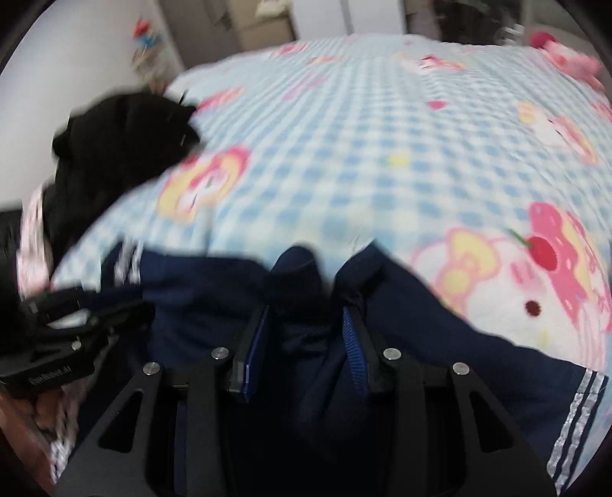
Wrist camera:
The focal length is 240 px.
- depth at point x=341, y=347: 0.106 metres.
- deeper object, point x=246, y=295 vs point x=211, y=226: Point x=211, y=226.
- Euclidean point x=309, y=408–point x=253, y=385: 0.036 metres.
